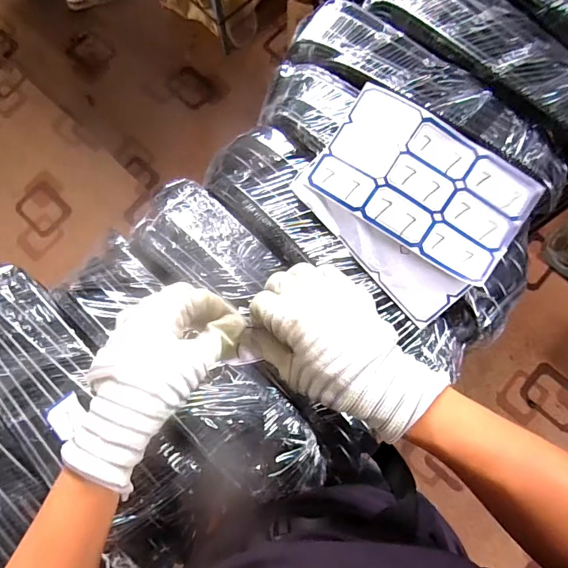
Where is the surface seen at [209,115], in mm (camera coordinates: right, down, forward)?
(-266, -599, 1481)

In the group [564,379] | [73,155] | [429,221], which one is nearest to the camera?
[429,221]

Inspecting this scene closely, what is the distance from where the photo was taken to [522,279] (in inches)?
16.92

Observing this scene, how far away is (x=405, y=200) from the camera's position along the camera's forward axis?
40.5cm

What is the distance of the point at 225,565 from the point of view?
0.952 ft

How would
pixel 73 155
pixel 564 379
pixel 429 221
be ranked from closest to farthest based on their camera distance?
pixel 429 221 < pixel 564 379 < pixel 73 155

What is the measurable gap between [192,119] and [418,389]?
4.742ft

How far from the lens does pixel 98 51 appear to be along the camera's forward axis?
5.061 ft

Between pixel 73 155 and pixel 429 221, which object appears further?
pixel 73 155

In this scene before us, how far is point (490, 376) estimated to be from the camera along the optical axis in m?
1.290

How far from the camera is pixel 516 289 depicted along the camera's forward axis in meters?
0.431

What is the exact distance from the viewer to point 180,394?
0.252 meters

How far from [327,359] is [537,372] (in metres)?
1.320

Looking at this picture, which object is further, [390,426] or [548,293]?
[548,293]

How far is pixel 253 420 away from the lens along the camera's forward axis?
38.9 centimetres

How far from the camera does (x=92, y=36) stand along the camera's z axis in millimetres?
1560

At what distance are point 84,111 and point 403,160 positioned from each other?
1447mm

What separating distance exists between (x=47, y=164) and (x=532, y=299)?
1702 millimetres

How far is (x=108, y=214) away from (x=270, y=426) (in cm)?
124.1

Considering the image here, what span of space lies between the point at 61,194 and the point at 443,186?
139.2 centimetres

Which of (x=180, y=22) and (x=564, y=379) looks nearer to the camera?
(x=564, y=379)

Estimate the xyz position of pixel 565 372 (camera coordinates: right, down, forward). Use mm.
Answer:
(891, 281, 1300)

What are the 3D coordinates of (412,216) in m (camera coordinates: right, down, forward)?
(0.126, -0.066, 0.404)
